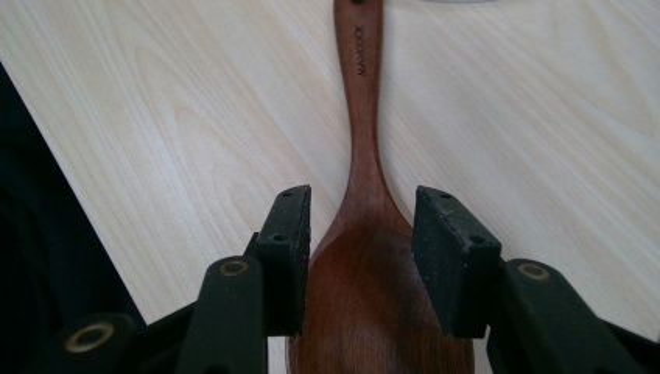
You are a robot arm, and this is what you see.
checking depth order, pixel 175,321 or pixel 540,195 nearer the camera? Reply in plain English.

Of pixel 540,195 and pixel 175,321, the one nearer the lens is pixel 175,321.

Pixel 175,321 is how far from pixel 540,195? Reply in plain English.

A straight line from pixel 540,195 to pixel 175,321 would be 0.155 m long.

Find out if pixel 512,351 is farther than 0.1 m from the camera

no

